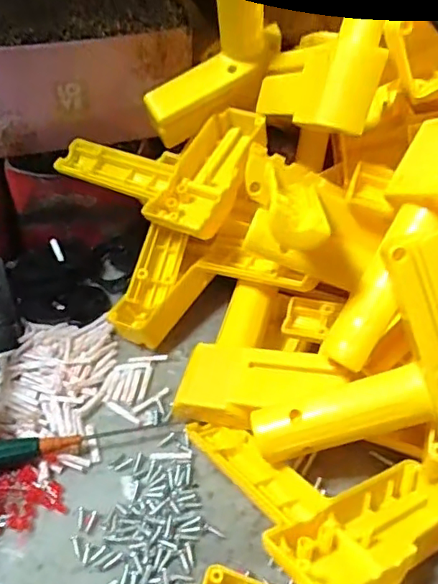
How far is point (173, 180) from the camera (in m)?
0.411
